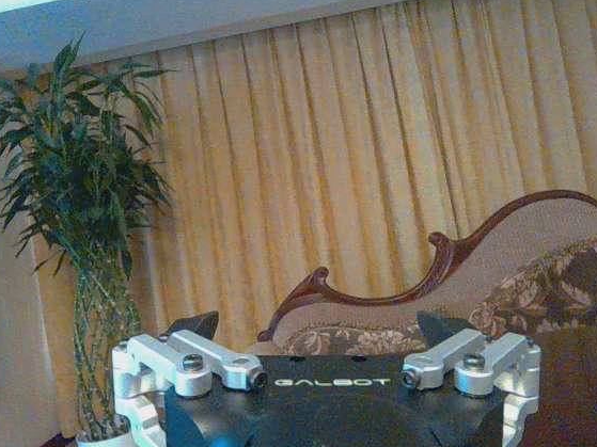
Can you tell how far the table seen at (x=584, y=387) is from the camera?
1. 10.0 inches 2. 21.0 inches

2

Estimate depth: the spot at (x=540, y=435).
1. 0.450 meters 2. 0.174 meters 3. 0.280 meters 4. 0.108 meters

1

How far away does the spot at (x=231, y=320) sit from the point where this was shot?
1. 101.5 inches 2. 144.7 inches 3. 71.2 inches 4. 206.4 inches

1

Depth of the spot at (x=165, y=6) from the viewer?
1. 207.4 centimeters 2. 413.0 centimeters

1

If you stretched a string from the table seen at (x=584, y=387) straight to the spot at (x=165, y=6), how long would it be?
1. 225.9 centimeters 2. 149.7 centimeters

1

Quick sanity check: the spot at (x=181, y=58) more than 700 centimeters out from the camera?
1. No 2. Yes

1

